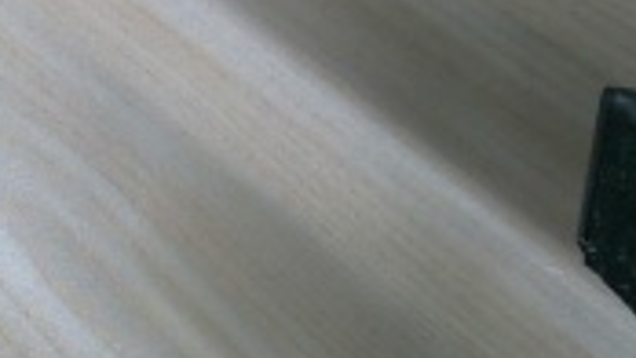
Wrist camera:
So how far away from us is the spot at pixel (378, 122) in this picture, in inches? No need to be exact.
Looks like 5 in.
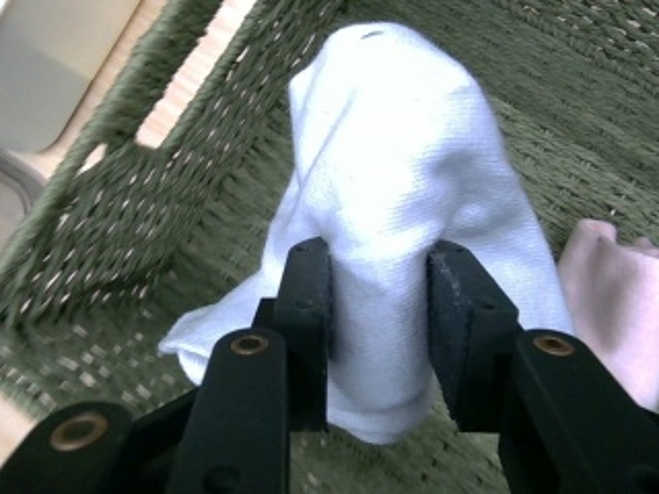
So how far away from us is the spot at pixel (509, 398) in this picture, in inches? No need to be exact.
Looks like 3 in.
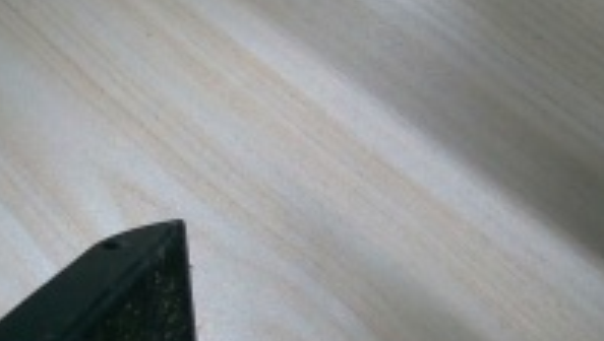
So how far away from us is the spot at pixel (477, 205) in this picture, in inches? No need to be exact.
Looks like 5 in.
